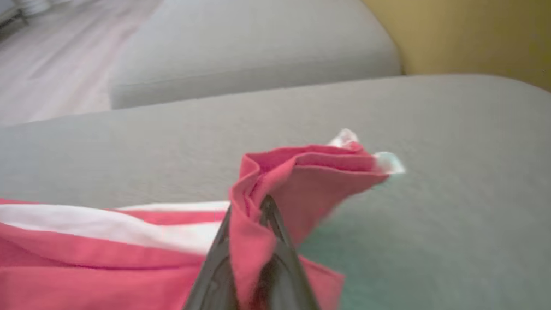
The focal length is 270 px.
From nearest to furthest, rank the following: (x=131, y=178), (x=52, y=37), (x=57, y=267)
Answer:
(x=57, y=267)
(x=131, y=178)
(x=52, y=37)

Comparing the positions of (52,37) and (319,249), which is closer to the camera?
(319,249)

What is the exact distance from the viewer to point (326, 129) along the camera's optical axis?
269 mm

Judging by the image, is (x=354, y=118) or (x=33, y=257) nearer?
(x=33, y=257)

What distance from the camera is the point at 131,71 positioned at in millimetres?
491

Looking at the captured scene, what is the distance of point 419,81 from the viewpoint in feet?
1.15

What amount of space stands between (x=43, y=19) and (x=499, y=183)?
10.900 ft

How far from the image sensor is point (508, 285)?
0.513 feet

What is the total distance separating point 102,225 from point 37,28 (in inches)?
115.59

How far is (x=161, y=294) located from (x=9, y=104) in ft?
5.42

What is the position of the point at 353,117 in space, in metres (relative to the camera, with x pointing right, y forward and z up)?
(0.077, 0.284, 0.037)

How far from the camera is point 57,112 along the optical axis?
3.535ft

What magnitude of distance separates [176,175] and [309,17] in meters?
0.46

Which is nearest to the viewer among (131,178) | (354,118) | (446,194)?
(446,194)

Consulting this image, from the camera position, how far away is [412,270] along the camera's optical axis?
6.44 inches

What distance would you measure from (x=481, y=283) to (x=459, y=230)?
0.04 metres

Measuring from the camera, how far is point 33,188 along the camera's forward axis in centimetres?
22.7

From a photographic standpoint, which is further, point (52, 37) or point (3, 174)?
point (52, 37)

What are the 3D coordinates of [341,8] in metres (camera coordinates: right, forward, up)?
(0.131, 0.588, 0.296)

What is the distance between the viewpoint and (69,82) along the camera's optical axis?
127.7cm

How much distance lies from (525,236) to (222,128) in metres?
0.25

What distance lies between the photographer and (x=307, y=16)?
552mm

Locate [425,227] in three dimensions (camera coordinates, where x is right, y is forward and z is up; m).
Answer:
(0.100, 0.184, -0.049)
